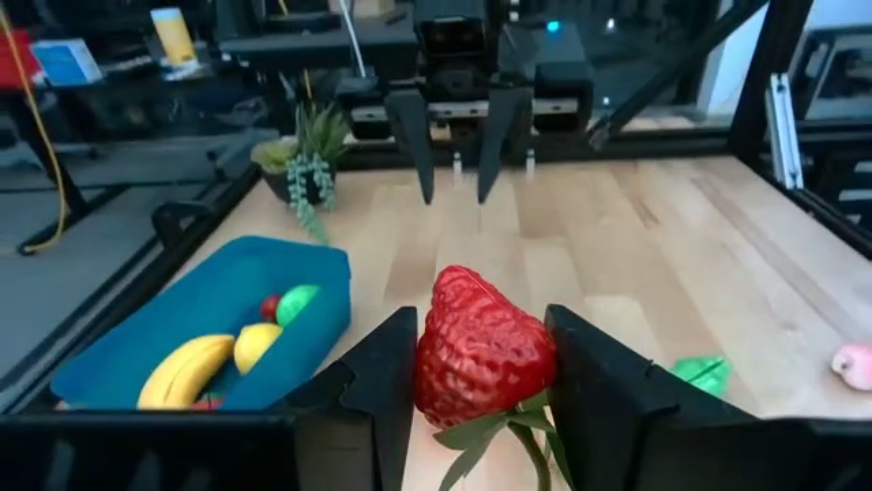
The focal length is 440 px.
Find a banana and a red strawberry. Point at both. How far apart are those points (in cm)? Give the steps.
Banana: at (180, 377), depth ≈ 31.7 cm
Red strawberry: at (485, 356), depth ≈ 8.5 cm
Difference in the image plane ≈ 20.9 cm
Depth difference = 31.7 - 8.5 = 23.2 cm
Total distance = √(difference in the image plane² + depth difference²) = √(20.9² + 23.2²) = 31.2 cm
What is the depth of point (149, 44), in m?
2.04
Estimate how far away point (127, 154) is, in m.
3.32
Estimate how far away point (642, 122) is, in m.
0.72
